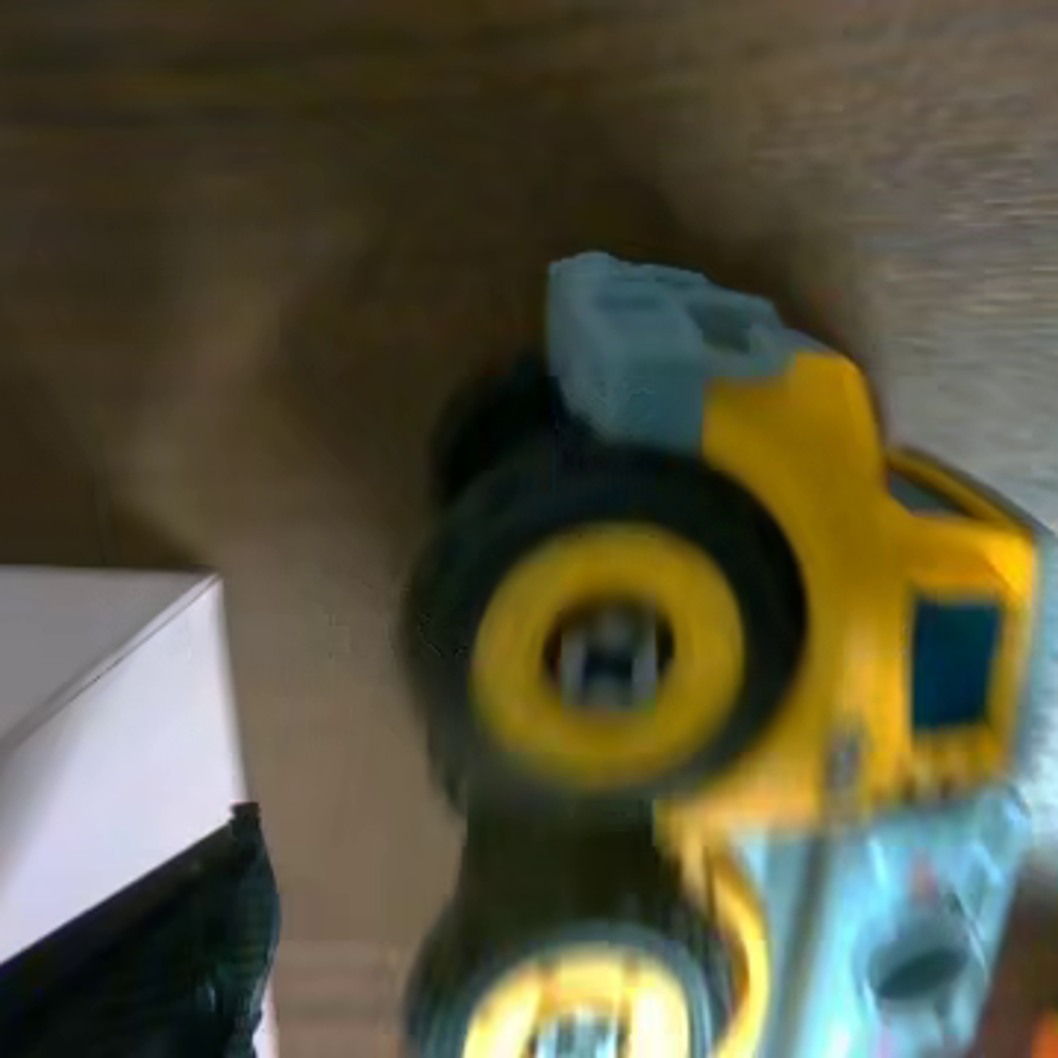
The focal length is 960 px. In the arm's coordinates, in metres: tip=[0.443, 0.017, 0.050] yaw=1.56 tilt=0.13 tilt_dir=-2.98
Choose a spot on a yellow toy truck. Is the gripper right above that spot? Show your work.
Yellow toy truck: pixel (724, 618)
Where the gripper would land: (657, 633)
Offset right in the picture ≈ 0.007 m
Offset up in the picture ≈ 0.028 m
Picture right, in the arm's axes = (cos(yaw), sin(yaw)) = (cos(1.56), sin(1.56)) = (0.011, 1.000)
Picture up, in the arm's axes = (-sin(yaw), cos(yaw)) = (-1.000, 0.011)
Move = offset right * picture right + offset up * picture up = 0.007 * (0.011, 1.000) + 0.028 * (-1.000, 0.011) = (-0.028, 0.007) m
Target = tip + move = (0.443, 0.017) + (-0.028, 0.007) = (0.415, 0.024) m
Length of the move = sqrt((-0.028)^2 + 0.007^2) = 0.029 m
Lined up (within 0.02 m)? 0.029 >= 0.02, so no
